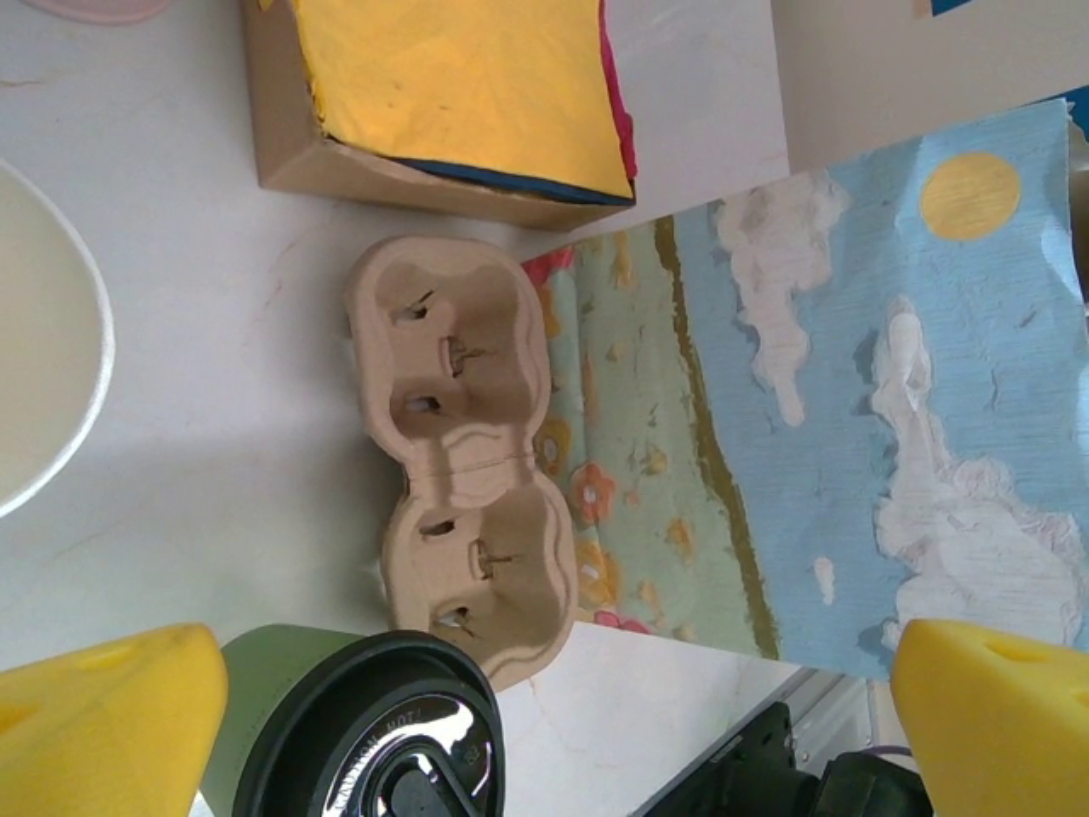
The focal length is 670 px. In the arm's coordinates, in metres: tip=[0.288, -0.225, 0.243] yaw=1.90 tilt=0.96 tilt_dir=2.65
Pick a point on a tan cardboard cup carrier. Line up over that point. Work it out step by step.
Tan cardboard cup carrier: at (444, 310)
Where the gripper would land: (125, 564)
Error right in the picture ≈ 0.136 m
Error up in the picture ≈ 0.122 m
Picture right, in the arm's axes = (cos(yaw), sin(yaw)) = (cos(1.90), sin(1.90)) = (-0.323, 0.946)
Picture up, in the arm's axes = (-sin(yaw), cos(yaw)) = (-0.946, -0.323)
Move = error right * picture right + error up * picture up = 0.136 * (-0.323, 0.946) + 0.122 * (-0.946, -0.323) = (-0.159, 0.089) m
Goal = tip + move = (0.288, -0.225) + (-0.159, 0.089) = (0.129, -0.136) m
Length of the move = sqrt((-0.159)^2 + 0.089^2) = 0.182 m
Already lined up (within 0.02 m)? 0.182 >= 0.02, so no
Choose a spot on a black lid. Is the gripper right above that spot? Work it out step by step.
Black lid: at (392, 724)
Where the gripper would land: (125, 564)
Error right in the picture ≈ 0.041 m
Error up in the picture ≈ -0.041 m
Picture right, in the arm's axes = (cos(yaw), sin(yaw)) = (cos(1.90), sin(1.90)) = (-0.323, 0.946)
Picture up, in the arm's axes = (-sin(yaw), cos(yaw)) = (-0.946, -0.323)
Move = error right * picture right + error up * picture up = 0.041 * (-0.323, 0.946) + (-0.041) * (-0.946, -0.323) = (0.026, 0.052) m
Goal = tip + move = (0.288, -0.225) + (0.026, 0.052) = (0.314, -0.173) m
Length of the move = sqrt(0.026^2 + 0.052^2) = 0.058 m
Lined up (within 0.02 m)? 0.058 >= 0.02, so no
